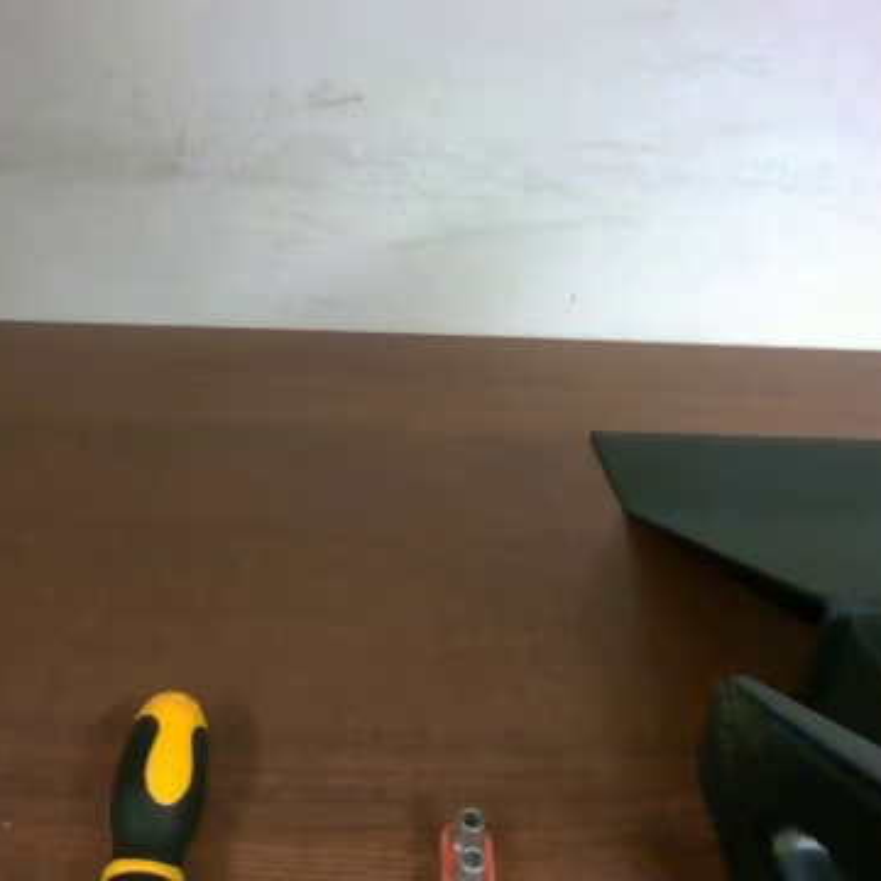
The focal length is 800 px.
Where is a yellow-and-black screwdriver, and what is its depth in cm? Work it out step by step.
Position in the image: (162, 772)
Edges: (116, 782), (201, 795)
Span in the image = √((201 − 116)² + (795 − 782)²) = 86 px
True span ≈ 2.7 cm
Distance = focal length × true span ÷ span in the image = 800 × 2.7 ÷ 86 = 25.1 cm
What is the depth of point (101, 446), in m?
0.474
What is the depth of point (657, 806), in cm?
27.5
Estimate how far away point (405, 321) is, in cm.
62.1
